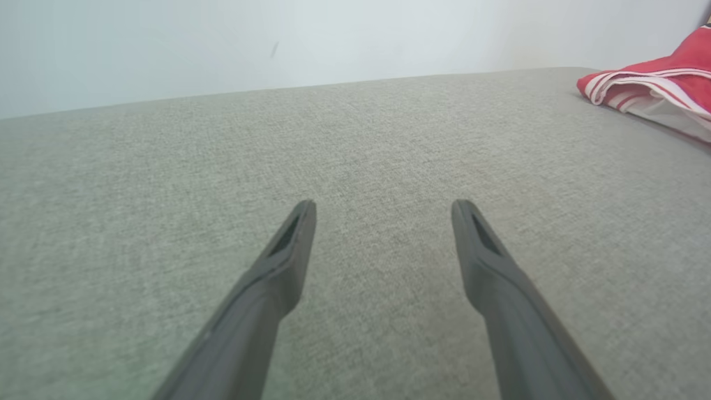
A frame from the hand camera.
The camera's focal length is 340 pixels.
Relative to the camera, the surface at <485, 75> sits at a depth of 307 mm.
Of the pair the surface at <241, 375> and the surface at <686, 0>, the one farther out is the surface at <686, 0>.
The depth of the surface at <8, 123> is 213 mm.
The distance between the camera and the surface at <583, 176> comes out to 167 mm.
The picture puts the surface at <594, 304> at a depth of 107 mm.
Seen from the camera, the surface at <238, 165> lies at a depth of 165 mm.
